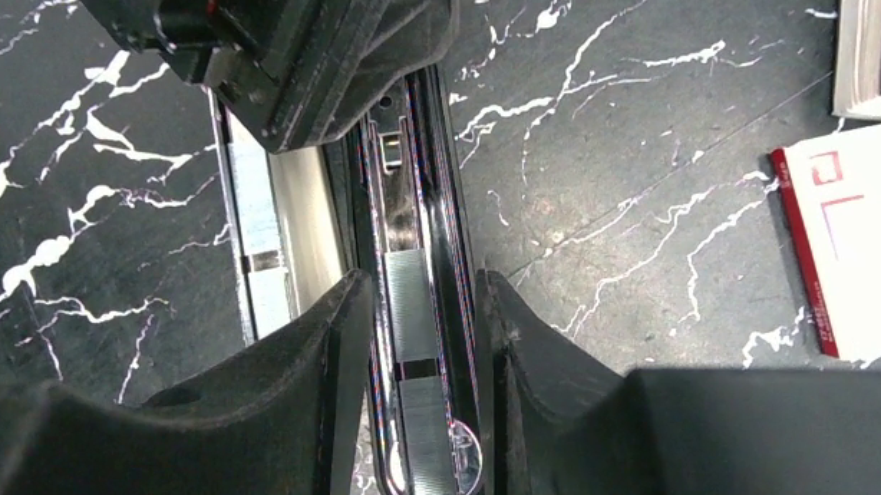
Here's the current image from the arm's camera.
Query: The white-and-red box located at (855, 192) on the left side of the tool? Return a boolean.
Result: False
Query: By how much should the gripper move forward to bring its tips level with the white-and-red box?
Result: About 1.7 in
